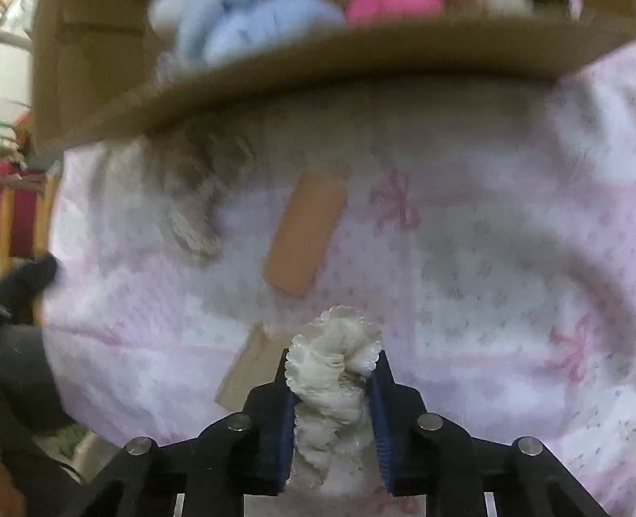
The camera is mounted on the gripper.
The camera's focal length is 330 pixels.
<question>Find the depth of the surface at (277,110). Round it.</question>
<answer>Around 0.15 m</answer>
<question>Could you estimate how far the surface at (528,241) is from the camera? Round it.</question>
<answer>Around 0.10 m</answer>
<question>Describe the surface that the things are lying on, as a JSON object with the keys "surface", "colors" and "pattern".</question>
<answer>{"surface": "cloth", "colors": ["white", "pink"], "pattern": "bows and small dots"}</answer>
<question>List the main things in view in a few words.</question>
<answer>Gripper, frilly cream fabric, tan rectangular pieces, open box, patterned cloth</answer>
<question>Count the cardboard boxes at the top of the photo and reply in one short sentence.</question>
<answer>There is one cardboard box.</answer>
